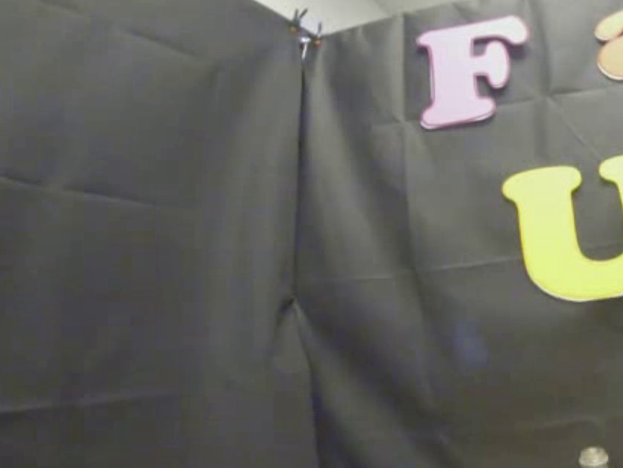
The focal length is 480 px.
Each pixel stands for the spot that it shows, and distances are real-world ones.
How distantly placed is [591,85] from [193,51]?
1.010m

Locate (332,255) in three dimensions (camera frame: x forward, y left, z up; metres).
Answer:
(1.181, -0.051, -0.060)

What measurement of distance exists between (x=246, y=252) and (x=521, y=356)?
68.3 centimetres

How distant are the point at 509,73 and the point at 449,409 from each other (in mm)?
938

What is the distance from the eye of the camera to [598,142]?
880 millimetres

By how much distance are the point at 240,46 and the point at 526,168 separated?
2.914ft

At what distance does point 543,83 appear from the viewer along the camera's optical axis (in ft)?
3.280

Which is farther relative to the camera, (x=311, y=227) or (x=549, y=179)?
(x=311, y=227)

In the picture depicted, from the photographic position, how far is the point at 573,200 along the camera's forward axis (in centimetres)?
87.3

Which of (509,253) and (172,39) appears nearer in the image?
(509,253)

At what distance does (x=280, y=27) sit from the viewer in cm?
142.2

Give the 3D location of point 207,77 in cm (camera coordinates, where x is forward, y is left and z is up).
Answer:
(116.0, 30.5, 43.5)

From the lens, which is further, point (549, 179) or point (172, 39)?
point (172, 39)

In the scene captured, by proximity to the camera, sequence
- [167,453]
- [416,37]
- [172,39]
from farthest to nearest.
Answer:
[416,37] → [172,39] → [167,453]

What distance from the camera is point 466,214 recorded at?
101.1cm

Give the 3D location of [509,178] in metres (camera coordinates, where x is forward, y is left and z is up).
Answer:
(0.976, -0.435, 0.144)

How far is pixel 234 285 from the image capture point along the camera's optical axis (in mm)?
1085

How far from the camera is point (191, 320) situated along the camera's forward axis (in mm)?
973

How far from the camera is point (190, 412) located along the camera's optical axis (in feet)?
2.907

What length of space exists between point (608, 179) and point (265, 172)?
2.793ft

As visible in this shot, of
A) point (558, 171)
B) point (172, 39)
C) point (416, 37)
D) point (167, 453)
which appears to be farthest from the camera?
point (416, 37)

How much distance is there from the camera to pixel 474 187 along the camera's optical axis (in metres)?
1.020

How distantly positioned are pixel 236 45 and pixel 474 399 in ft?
3.938
